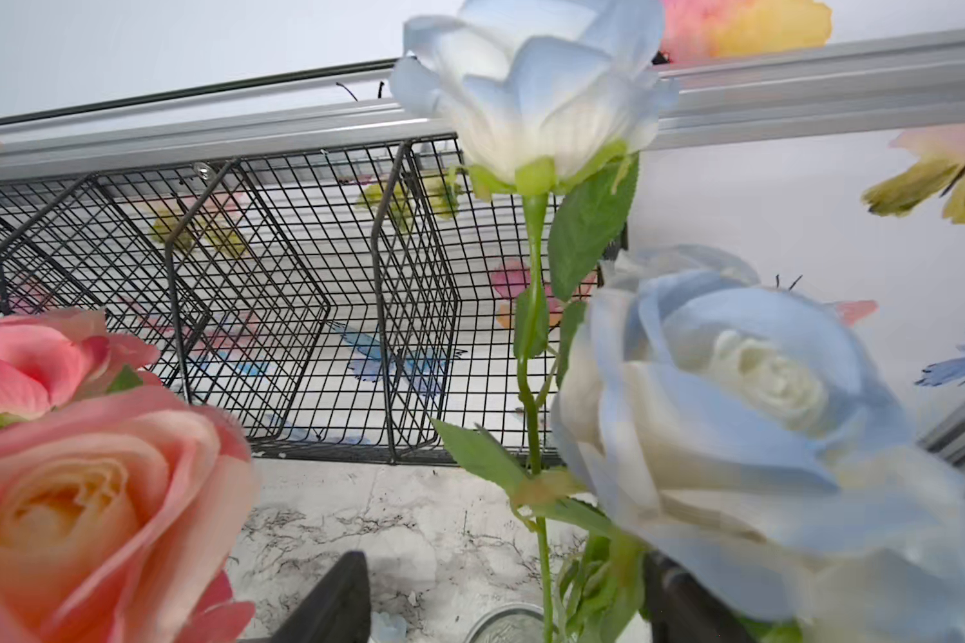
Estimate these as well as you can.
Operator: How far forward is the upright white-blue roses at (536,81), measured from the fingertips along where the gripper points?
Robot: around 64 mm
